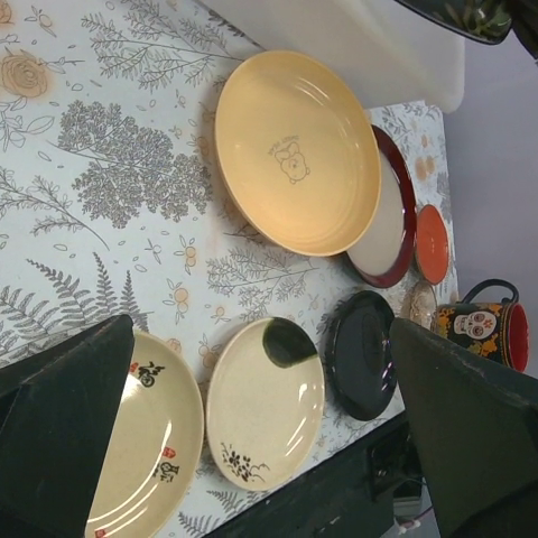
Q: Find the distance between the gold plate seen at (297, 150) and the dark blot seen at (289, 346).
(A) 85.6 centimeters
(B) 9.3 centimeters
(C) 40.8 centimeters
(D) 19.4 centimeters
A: D
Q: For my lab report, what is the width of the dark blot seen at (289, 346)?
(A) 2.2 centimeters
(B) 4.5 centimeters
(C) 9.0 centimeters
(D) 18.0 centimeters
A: B
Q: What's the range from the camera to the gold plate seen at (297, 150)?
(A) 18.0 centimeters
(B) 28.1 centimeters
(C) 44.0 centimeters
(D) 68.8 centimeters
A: C
